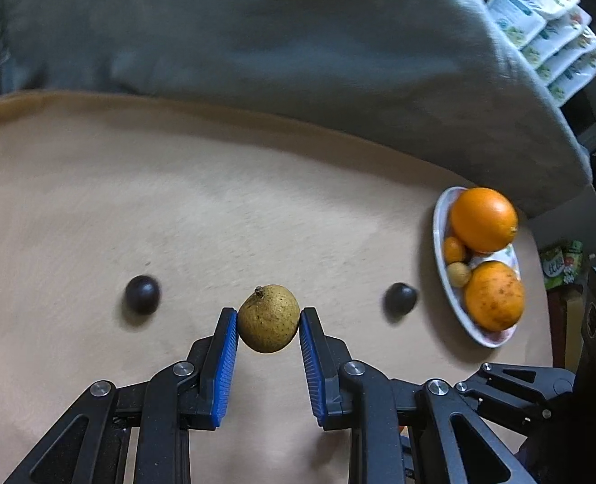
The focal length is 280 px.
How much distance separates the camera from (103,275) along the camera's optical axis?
0.478ft

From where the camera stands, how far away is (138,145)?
0.605 ft

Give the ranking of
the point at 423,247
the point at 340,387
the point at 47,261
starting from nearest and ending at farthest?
the point at 340,387, the point at 47,261, the point at 423,247

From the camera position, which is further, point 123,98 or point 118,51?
point 123,98

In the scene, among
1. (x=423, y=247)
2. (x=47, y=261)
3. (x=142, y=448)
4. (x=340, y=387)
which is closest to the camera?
(x=142, y=448)

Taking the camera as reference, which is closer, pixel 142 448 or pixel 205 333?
pixel 142 448

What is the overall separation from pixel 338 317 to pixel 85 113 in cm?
27.1

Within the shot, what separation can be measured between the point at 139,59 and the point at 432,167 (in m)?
0.32

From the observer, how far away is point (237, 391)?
15.4 cm

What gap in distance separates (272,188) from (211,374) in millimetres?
164

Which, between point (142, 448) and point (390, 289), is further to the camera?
point (390, 289)

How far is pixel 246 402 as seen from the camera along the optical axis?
0.15 metres

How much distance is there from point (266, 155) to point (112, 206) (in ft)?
0.43

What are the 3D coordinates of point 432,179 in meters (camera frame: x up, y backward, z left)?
(0.074, -0.298, -0.162)

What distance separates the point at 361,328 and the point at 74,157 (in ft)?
0.86

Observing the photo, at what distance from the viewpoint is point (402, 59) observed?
16.8 cm

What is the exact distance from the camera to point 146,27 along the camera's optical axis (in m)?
0.13

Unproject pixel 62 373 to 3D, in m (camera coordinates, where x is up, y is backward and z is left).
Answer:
(-0.083, -0.111, 0.143)

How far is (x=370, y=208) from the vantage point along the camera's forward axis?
0.25 meters

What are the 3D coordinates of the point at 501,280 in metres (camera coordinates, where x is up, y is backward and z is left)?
(-0.035, -0.214, -0.198)

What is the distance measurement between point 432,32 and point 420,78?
42 mm

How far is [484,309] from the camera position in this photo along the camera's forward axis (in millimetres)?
216

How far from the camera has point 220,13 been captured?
0.427 feet
